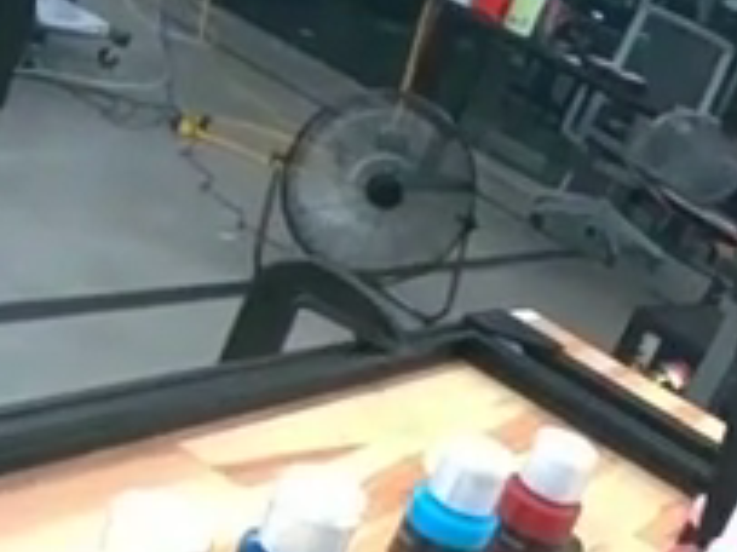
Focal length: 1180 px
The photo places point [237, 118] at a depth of 14.7 feet.
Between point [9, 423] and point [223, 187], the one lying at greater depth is point [223, 187].
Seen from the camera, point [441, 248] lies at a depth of 11.8 feet.
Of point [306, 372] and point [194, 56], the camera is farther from point [194, 56].
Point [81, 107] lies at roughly 14.0 feet from the camera.
